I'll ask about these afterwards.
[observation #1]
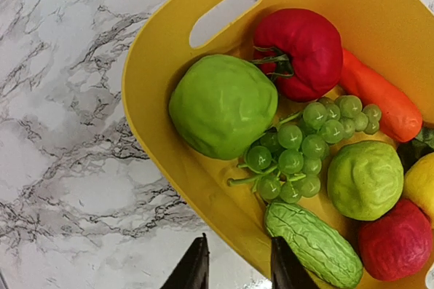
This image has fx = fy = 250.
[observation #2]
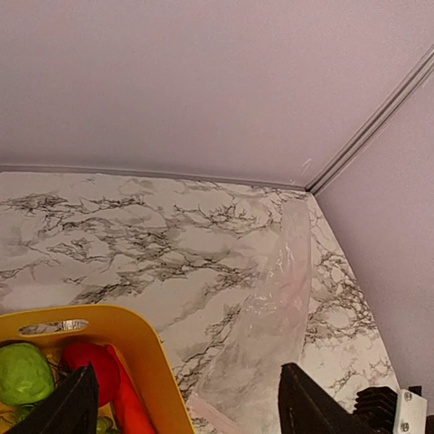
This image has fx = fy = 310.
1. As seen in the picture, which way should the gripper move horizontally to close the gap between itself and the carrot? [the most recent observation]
left
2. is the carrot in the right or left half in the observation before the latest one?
right
